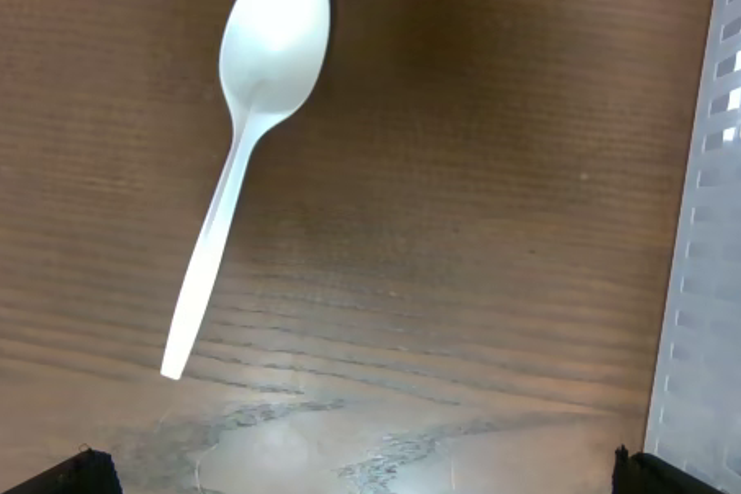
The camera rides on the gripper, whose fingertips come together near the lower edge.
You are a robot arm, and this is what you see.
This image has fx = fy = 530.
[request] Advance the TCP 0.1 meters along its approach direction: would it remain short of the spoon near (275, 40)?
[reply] Yes.
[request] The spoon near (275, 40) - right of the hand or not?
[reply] No.
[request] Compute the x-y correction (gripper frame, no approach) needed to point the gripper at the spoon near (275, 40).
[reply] 0.031 meters left; 0.070 meters up.
